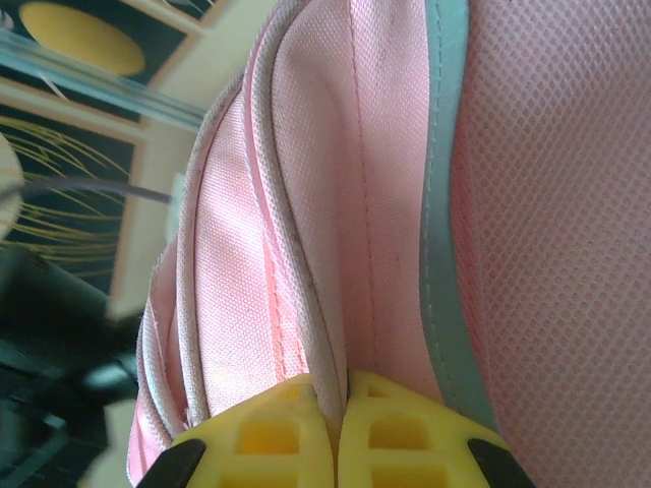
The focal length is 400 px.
When you look at this photo, can you tell me which of the two, the point at 81,355 or the point at 625,113, is positioned farther away from the camera that took it?
the point at 81,355
depth of the point at 416,150
(Unit: inches)
~3.8 in
which of the point at 229,372 and the point at 641,291 does the camera see from farther away
the point at 229,372
Is the point at 269,428 in front of the point at 113,140, as seen from the camera? Write 1 for yes and 0 for no.
1
